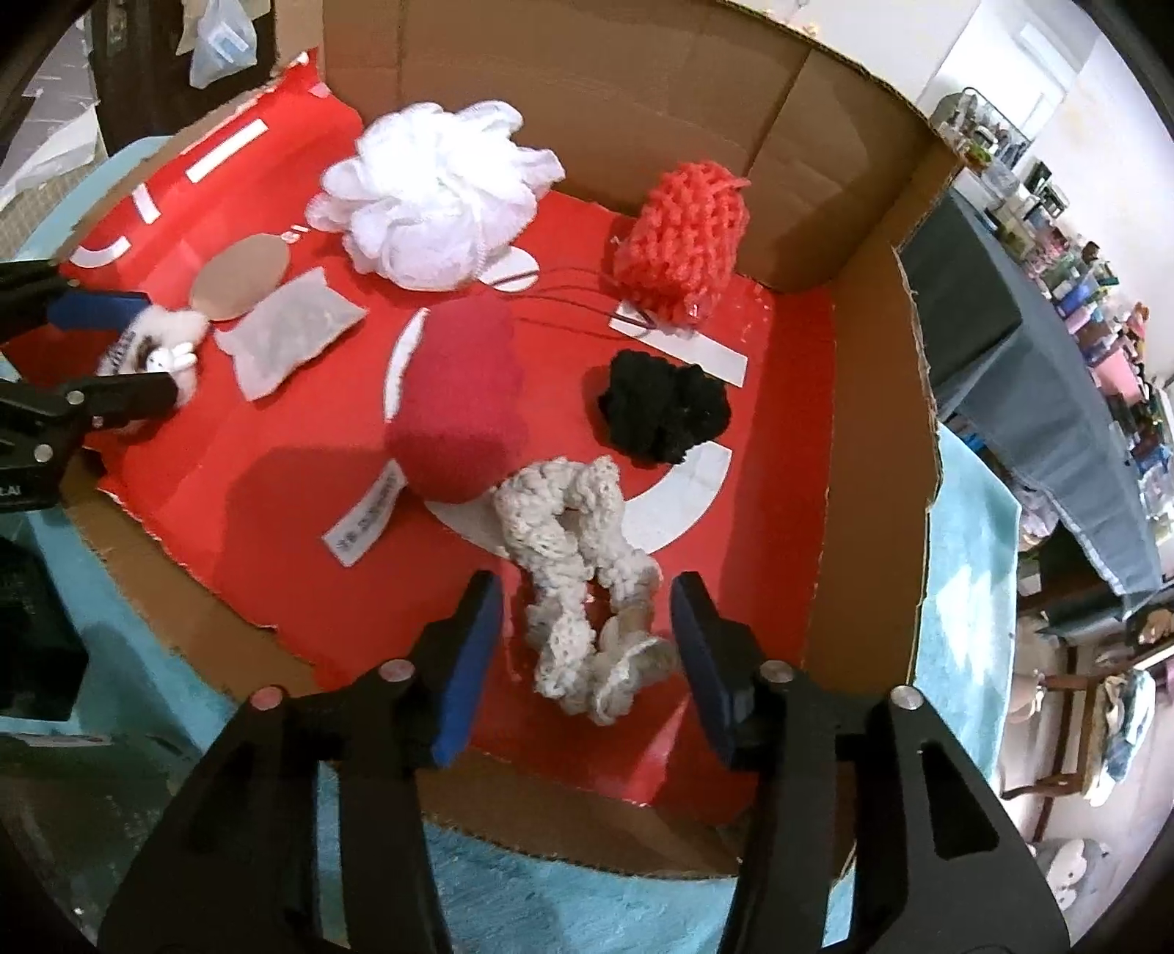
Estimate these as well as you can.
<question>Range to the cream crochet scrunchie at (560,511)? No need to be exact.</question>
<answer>I'd estimate 13 centimetres.</answer>
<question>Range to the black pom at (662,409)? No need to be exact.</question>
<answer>I'd estimate 14 centimetres.</answer>
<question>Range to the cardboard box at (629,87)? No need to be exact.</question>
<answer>I'd estimate 16 centimetres.</answer>
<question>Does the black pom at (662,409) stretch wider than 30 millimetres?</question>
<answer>yep</answer>
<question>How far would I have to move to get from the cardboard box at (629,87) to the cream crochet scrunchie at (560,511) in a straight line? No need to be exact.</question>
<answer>They're about 20 centimetres apart.</answer>
